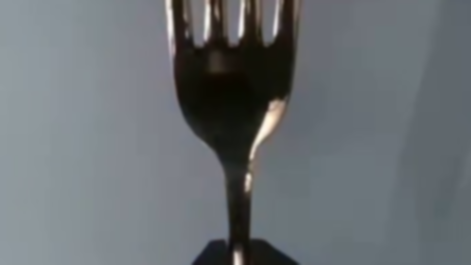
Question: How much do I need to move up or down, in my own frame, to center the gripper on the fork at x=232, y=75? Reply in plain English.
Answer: Go 4.4 centimeters up.

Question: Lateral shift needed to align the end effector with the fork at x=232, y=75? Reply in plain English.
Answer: For the fork at x=232, y=75: 0.4 centimeters to the left.

